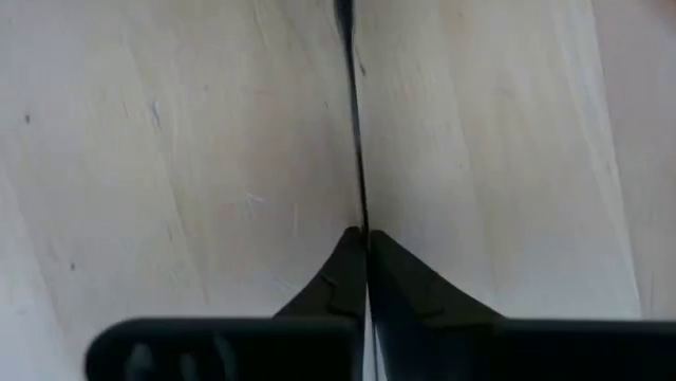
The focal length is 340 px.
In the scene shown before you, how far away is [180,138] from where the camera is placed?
3.68 inches

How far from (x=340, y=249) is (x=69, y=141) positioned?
3.14 inches

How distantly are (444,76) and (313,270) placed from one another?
0.065 m

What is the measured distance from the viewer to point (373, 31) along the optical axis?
9.0cm

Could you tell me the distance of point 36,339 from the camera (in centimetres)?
10.2

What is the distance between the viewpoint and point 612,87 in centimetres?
9.3

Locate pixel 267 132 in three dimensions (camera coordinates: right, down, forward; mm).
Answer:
(-19, -16, 94)

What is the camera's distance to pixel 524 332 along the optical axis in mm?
35

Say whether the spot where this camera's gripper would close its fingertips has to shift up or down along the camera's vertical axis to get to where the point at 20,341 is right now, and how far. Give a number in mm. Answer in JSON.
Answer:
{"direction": "down", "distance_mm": 26}

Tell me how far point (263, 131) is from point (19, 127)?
6.6cm

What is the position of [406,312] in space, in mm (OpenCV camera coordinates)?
(14, 24, 68)

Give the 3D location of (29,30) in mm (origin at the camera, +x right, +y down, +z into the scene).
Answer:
(-80, -42, 89)

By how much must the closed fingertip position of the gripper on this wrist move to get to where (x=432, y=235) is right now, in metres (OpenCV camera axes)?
(0.017, -0.005, -0.010)

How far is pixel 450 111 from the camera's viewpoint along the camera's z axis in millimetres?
94

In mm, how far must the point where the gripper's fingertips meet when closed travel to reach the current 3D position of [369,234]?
13

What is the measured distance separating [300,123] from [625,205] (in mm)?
96

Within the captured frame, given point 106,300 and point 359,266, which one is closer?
point 359,266

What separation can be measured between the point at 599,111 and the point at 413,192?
0.056 metres

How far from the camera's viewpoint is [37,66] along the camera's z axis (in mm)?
90

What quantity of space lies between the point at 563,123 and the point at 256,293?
99mm

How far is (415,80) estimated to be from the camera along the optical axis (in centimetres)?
9.2

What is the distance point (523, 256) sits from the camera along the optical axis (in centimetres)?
10.0

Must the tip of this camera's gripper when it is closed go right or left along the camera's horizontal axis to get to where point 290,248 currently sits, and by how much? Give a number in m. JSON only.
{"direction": "left", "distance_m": 0.024}
